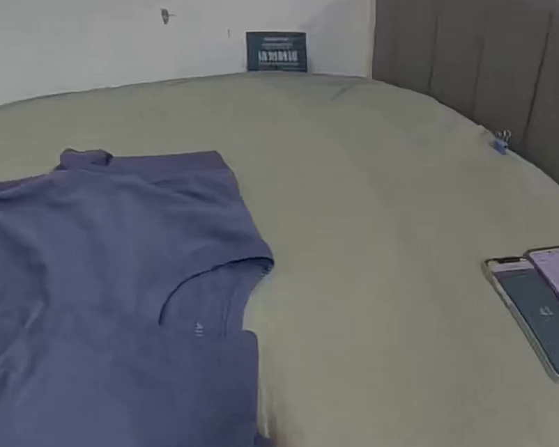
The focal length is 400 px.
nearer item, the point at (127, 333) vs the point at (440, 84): The point at (127, 333)
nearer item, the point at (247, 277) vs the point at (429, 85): The point at (247, 277)
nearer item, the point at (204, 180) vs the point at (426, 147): The point at (204, 180)
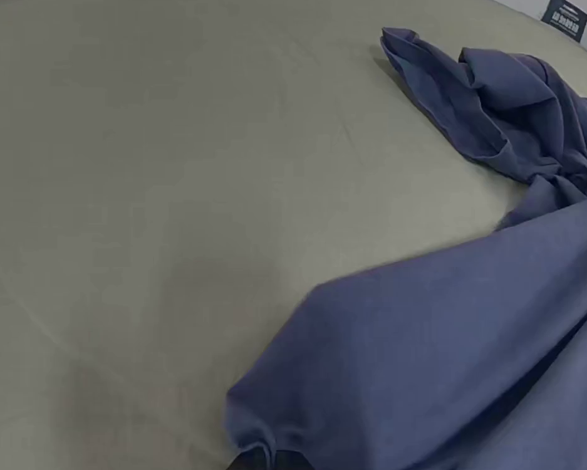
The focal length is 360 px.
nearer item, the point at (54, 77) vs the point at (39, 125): The point at (39, 125)
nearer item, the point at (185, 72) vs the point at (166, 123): The point at (166, 123)
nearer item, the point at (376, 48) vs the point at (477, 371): The point at (477, 371)
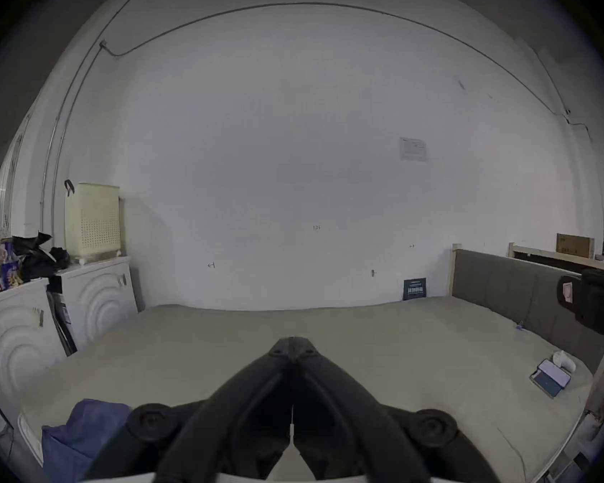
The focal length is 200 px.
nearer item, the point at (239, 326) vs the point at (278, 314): The point at (239, 326)
